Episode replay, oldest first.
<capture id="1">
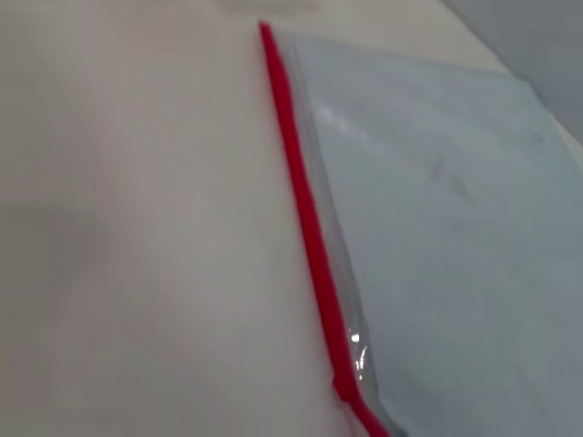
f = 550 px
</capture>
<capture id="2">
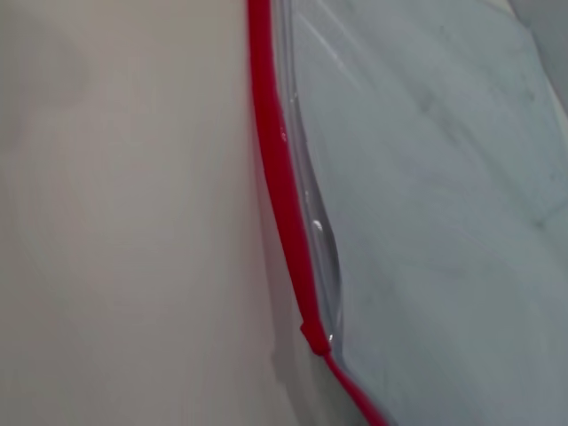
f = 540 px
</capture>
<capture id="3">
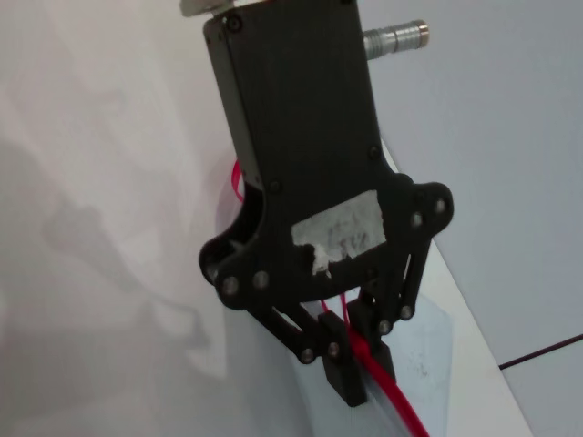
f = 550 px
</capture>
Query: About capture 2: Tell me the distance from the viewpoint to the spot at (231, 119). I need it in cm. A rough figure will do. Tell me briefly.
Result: 21cm from the camera.
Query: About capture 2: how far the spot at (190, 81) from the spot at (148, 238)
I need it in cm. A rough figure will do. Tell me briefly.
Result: Around 7cm.
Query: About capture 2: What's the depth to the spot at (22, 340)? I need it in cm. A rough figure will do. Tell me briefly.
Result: 15cm or so.
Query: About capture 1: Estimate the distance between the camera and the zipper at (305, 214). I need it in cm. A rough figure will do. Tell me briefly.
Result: About 28cm from the camera.
